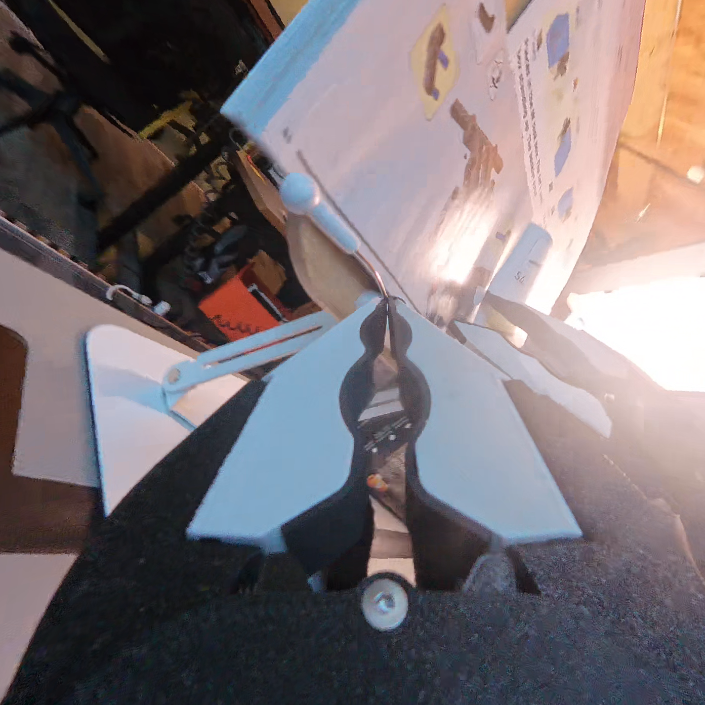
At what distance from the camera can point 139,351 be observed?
0.30 m

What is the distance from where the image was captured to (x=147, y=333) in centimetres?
32.6

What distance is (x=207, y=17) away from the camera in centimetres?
164.7

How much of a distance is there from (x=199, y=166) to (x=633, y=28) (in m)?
1.65

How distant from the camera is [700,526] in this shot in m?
0.19

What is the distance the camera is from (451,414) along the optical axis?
8.6 centimetres

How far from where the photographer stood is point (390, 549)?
43.4cm

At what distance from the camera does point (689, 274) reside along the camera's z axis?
45.2 centimetres

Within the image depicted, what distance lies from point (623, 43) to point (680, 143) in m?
3.96

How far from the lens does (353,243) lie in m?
0.15

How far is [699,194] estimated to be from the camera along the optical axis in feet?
10.29

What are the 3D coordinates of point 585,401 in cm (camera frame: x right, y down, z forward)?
(12.7, 2.6, 20.8)

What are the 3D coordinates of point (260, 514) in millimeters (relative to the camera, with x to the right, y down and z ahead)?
(-15, 27, 70)

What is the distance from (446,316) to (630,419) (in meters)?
0.12

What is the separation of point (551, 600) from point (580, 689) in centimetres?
1.1

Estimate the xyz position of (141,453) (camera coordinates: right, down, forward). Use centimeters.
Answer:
(-11.5, 5.6, 24.3)
